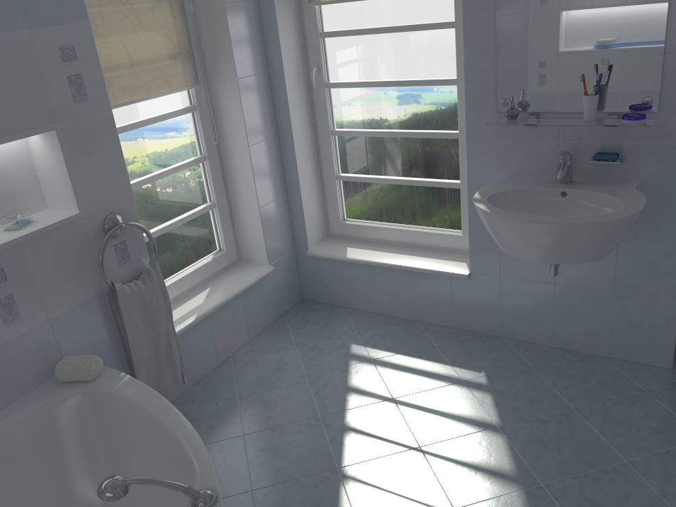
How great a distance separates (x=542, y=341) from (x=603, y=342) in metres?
0.27

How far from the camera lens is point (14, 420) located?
2.13m

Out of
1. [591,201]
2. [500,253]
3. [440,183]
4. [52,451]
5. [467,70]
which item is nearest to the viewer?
[52,451]

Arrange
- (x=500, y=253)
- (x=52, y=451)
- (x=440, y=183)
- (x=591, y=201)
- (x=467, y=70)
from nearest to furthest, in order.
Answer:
(x=52, y=451) → (x=591, y=201) → (x=467, y=70) → (x=500, y=253) → (x=440, y=183)

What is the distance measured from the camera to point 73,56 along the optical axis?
2241mm

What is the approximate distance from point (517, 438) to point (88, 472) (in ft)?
5.29

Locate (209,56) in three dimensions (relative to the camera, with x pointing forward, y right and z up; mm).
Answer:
(3023, -635, 970)

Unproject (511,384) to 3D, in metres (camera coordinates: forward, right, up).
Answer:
(2.71, 0.77, -0.58)

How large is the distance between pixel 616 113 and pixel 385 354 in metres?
1.50

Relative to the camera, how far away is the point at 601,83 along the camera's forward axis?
7.80ft

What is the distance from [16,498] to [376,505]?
1.23 metres

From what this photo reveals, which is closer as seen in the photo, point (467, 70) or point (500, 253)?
point (467, 70)

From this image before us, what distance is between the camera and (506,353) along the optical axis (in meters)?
2.93

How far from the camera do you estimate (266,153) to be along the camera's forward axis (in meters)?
3.25

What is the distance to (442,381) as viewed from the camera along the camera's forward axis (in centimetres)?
278

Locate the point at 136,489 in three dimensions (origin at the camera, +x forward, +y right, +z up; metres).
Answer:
(2.15, -0.71, -0.83)

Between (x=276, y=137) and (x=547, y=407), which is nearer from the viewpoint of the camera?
(x=547, y=407)

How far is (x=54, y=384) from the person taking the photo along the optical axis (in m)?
2.28

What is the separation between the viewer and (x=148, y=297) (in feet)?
8.47

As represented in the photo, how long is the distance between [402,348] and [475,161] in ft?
3.23

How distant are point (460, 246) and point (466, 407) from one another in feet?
3.06

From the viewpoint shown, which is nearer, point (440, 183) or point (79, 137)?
point (79, 137)

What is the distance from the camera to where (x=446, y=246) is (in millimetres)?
3258
